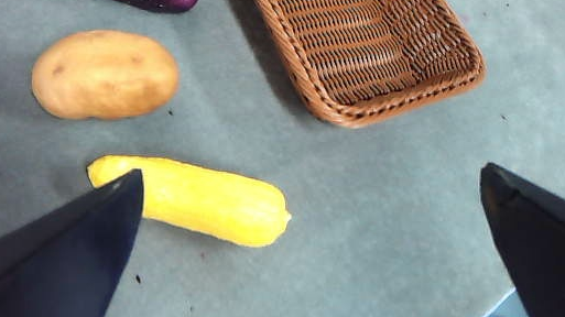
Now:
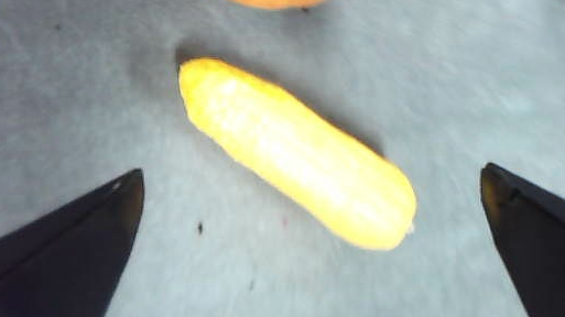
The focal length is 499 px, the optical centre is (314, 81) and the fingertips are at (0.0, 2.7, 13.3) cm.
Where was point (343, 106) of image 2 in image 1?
[220, 164]
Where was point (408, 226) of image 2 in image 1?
[285, 214]
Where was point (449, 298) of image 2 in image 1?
[355, 272]
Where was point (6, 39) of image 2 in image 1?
out of view
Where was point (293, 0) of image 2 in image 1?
[150, 100]
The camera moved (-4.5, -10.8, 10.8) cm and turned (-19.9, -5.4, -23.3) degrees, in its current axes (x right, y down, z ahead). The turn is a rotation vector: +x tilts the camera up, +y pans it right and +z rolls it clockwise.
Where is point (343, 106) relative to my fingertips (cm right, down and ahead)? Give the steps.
Same point in image 1: (220, 164)
Lens distortion: small
With the camera's turn undone = (220, 164) rotated by (19.9, 5.4, 23.3) degrees = (276, -41)
Disparity in y = -41 − 106 = -147 px
Pixels from centre = -41 − 81 = -122 px
Depth = (focal length × move down − pixels from centre × move ahead) / disparity = (499 × (-10.8) − (-122) × 10.8) / (-147) = (-5389.2 − (-1317.6)) / (-147) = -4071.6 / (-147) = 27.7 cm
Right of the camera = (x − centre x) × depth / focal length = (343 − 314) × 27.7 / 499 = 1.6 cm
Down from the camera = (y − centre y) × depth / focal length = (106 − 81) × 27.7 / 499 = 1.4 cm
From the fingertips = (right, down, depth) − fingertips = (1.6, 1.4, 27.7) − (0.0, 2.7, 13.3) = (1.6, -1.3, 14.4) cm
Between the fingers? no
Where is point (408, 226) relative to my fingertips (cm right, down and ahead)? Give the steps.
Same point in image 1: (285, 214)
Lens distortion: small
With the camera's turn undone = (285, 214) rotated by (19.9, 5.4, 23.3) degrees = (317, 30)
Disparity in y = 30 − 226 = -196 px
Pixels from centre = 30 − 81 = -51 px
Depth = (focal length × move down − pixels from centre × move ahead) / disparity = (499 × (-10.8) − (-51) × 10.8) / (-196) = (-5389.2 − (-550.8)) / (-196) = -4838.4 / (-196) = 24.7 cm
Right of the camera = (x − centre x) × depth / focal length = (408 − 314) × 24.7 / 499 = 4.7 cm
Down from the camera = (y − centre y) × depth / focal length = (226 − 81) × 24.7 / 499 = 7.2 cm
From the fingertips = (right, down, depth) − fingertips = (4.7, 7.2, 24.7) − (0.0, 2.7, 13.3) = (4.7, 4.5, 11.4) cm
Between the fingers? no
